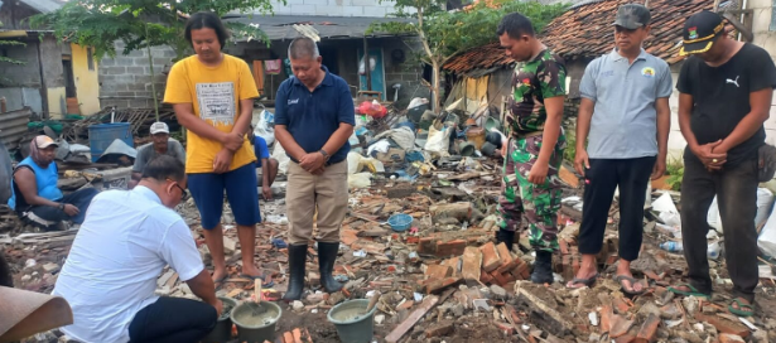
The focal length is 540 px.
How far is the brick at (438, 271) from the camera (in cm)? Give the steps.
Edges: (424, 271), (452, 271)
Actual size ≈ 23.5 cm
Size in the image = 452 − 424 = 28 px
Distance from the camera = focal length × actual size / size in the image = 540 × 23.5 / 28 = 453.2 cm
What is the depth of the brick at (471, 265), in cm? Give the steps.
Edges: (472, 246), (470, 280)
Actual size ≈ 29.2 cm
Size in the image = √((472 − 470)² + (280 − 246)²) = 34 px
Distance from the camera = focal length × actual size / size in the image = 540 × 29.2 / 34 = 463.8 cm
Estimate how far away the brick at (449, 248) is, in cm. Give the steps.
Edges: (436, 248), (466, 245)
Actual size ≈ 30.5 cm
Size in the image = √((466 − 436)² + (248 − 245)²) = 30 px
Distance from the camera = focal length × actual size / size in the image = 540 × 30.5 / 30 = 549.0 cm
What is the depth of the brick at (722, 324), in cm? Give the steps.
Edges: (694, 315), (750, 334)
Actual size ≈ 40.6 cm
Size in the image = √((750 − 694)² + (334 − 315)²) = 59 px
Distance from the camera = focal length × actual size / size in the image = 540 × 40.6 / 59 = 371.6 cm
